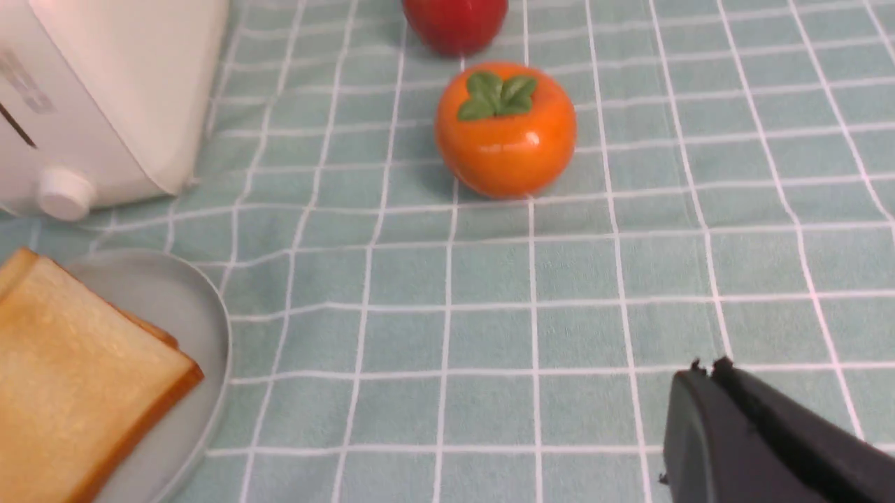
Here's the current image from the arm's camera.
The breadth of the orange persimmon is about 83 mm.
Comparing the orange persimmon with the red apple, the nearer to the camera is the orange persimmon.
